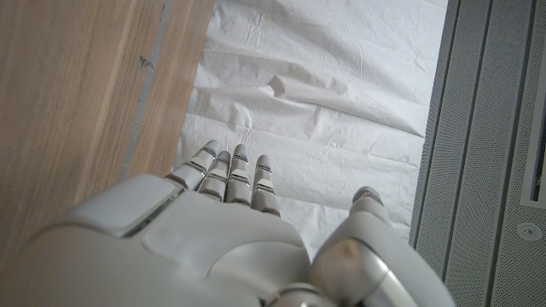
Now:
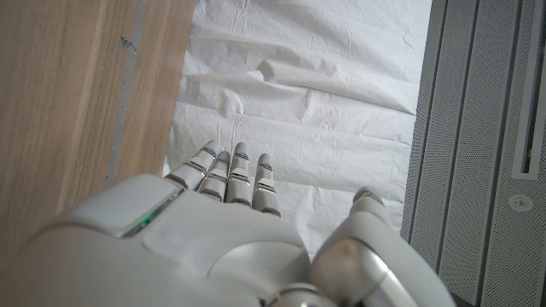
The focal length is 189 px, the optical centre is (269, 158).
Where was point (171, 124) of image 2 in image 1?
[180, 136]
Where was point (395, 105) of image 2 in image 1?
[404, 126]
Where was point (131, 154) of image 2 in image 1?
[140, 169]
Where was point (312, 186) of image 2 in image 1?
[318, 204]
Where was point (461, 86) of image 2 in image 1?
[469, 108]
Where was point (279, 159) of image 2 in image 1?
[286, 175]
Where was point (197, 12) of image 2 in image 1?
[212, 25]
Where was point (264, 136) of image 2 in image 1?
[271, 151]
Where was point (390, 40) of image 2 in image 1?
[401, 62]
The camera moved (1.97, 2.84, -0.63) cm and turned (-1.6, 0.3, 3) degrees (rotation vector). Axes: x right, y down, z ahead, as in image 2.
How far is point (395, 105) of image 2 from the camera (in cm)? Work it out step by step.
Same point in image 1: (404, 126)
Lens distortion: small
Without the rotation = (404, 126) rotated by (1.6, -0.3, -3) degrees = (401, 114)
Parallax in y = 114 - 105 = 9 px, too small to triangulate
Depth: about 69.4 cm
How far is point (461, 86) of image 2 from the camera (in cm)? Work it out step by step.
Same point in image 1: (469, 108)
Lens distortion: small, but non-square pixels can throw off triangulation
Depth: about 117.4 cm
